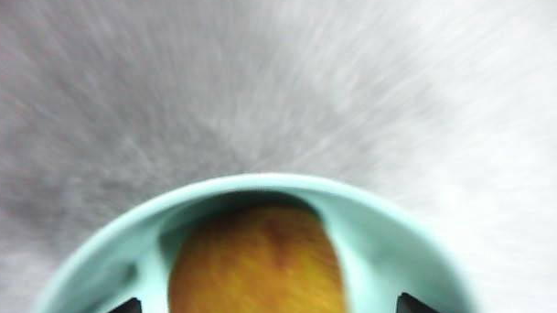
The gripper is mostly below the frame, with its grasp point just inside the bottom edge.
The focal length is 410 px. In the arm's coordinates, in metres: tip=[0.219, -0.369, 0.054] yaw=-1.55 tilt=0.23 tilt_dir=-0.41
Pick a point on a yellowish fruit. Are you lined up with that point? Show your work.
Yellowish fruit: pixel (260, 307)
Spot straight below the gripper: (274, 307)
Gap right in the image: about -0.005 m
Gap up in the image: about 0.003 m
Image right, in the arm's axes = (cos(yaw), sin(yaw)) = (cos(-1.55), sin(-1.55)) = (0.021, -1.000)
Image up, in the arm's axes = (-sin(yaw), cos(yaw)) = (1.000, 0.021)
Move = gap right * image right + gap up * image up = -0.005 * (0.021, -1.000) + 0.003 * (1.000, 0.021) = (0.003, 0.005) m
Goal = tip + move = (0.219, -0.369) + (0.003, 0.005) = (0.222, -0.364) m
Distance to move = sqrt(0.003^2 + 0.005^2) = 0.006 m
Lined up (within 0.02 m)? 0.006 < 0.02, so yes
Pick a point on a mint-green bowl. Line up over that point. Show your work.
Mint-green bowl: pixel (401, 253)
Spot straight below the gripper: (274, 307)
Gap right in the image: about 0.051 m
Gap up in the image: about 0.007 m
Image right, in the arm's axes = (cos(yaw), sin(yaw)) = (cos(-1.55), sin(-1.55)) = (0.021, -1.000)
Image up, in the arm's axes = (-sin(yaw), cos(yaw)) = (1.000, 0.021)
Move = gap right * image right + gap up * image up = 0.051 * (0.021, -1.000) + 0.007 * (1.000, 0.021) = (0.008, -0.051) m
Goal = tip + move = (0.219, -0.369) + (0.008, -0.051) = (0.227, -0.420) m
Distance to move = sqrt(0.008^2 + (-0.051)^2) = 0.052 m
Already lined up (within 0.02 m)? 0.052 >= 0.02, so no
